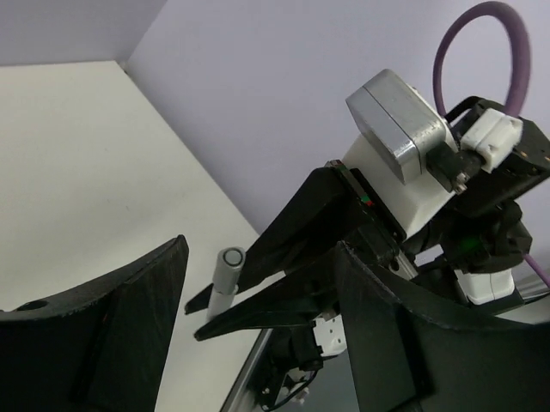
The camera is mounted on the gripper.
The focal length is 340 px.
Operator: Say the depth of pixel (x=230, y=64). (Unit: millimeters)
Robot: 770 millimeters
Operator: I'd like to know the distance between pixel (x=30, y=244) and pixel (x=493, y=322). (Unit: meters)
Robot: 0.58 meters
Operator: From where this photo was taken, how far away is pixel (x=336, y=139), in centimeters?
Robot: 76 centimeters
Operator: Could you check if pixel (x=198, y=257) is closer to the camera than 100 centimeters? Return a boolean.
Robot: true
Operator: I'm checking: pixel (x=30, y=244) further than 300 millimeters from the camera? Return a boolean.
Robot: true
